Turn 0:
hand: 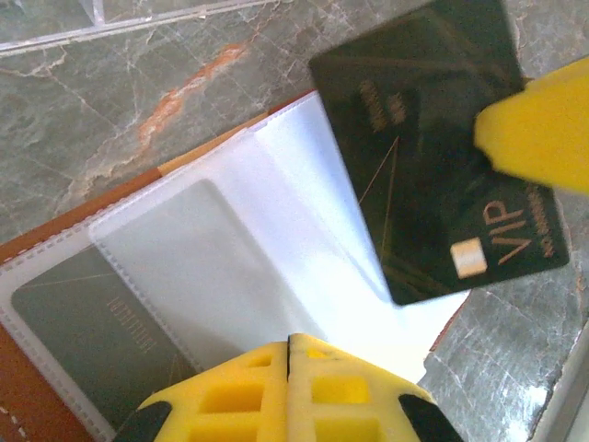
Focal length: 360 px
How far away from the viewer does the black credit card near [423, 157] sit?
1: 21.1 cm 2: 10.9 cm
2
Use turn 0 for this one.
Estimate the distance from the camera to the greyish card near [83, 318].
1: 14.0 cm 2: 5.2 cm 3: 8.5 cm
3
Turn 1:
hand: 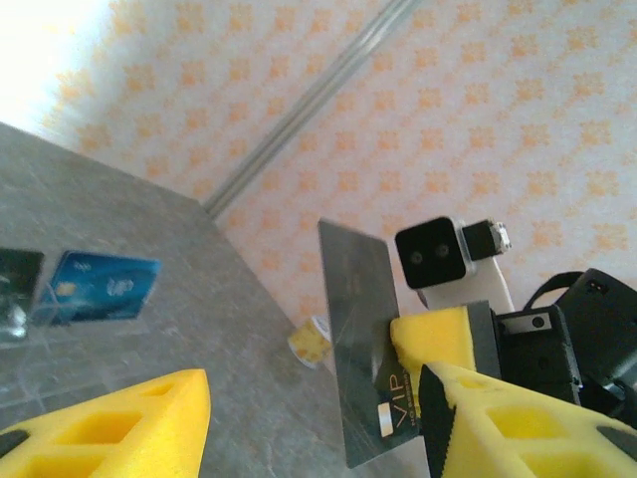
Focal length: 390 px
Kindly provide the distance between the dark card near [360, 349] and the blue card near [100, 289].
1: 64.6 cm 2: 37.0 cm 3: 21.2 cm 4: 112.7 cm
3
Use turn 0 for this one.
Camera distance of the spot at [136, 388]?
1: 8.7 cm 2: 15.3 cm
1
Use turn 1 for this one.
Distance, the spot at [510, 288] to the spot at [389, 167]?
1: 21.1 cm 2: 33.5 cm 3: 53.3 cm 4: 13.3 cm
2
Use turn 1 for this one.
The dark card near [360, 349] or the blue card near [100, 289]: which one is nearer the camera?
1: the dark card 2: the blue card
1
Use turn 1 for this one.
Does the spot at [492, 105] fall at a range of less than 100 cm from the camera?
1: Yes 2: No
1
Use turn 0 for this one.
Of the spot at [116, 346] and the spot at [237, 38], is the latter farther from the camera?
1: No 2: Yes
2
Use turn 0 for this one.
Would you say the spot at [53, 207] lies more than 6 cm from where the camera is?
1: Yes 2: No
1
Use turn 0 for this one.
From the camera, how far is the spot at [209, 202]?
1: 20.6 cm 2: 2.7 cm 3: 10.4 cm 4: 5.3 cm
3
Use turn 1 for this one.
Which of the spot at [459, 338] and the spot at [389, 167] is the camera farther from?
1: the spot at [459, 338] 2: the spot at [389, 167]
2
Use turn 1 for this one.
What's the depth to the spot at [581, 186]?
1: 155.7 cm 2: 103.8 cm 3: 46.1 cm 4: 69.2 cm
4
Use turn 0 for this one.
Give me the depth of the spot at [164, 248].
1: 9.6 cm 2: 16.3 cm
1
